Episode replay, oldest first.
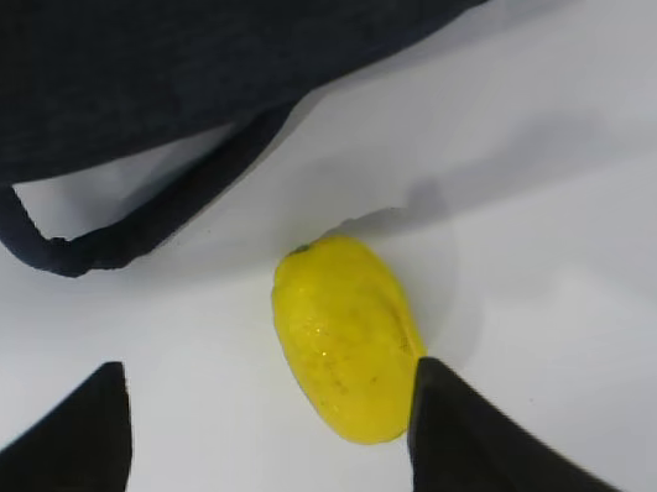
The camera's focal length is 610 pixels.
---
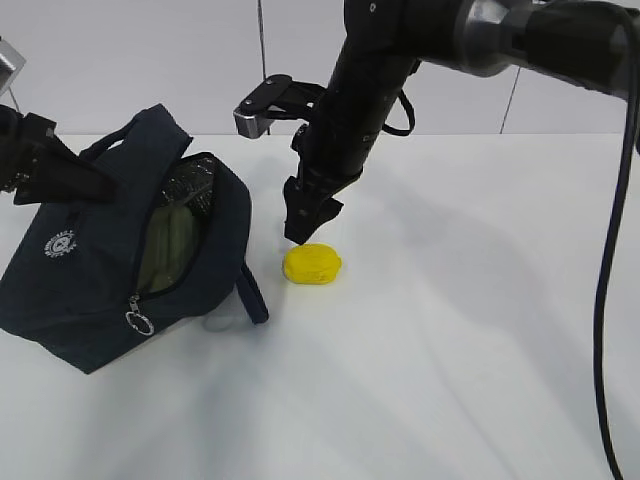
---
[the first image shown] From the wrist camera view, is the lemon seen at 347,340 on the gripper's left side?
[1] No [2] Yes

[1] No

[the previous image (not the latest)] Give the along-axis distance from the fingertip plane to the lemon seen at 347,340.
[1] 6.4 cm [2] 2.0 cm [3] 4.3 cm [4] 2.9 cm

[1] 6.4 cm

